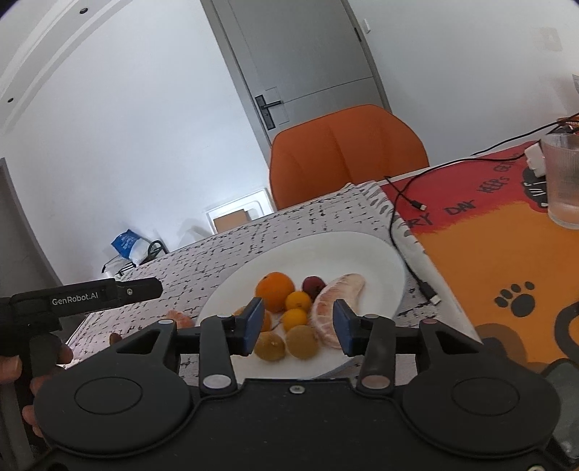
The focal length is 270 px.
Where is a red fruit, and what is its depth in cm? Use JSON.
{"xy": [312, 285], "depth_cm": 26.6}
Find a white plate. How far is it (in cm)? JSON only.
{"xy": [328, 255], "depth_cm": 30.5}
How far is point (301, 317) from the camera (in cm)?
22.9
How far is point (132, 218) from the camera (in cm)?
188.0
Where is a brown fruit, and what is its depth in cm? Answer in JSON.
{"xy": [302, 342], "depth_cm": 20.5}
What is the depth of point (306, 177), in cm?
76.7
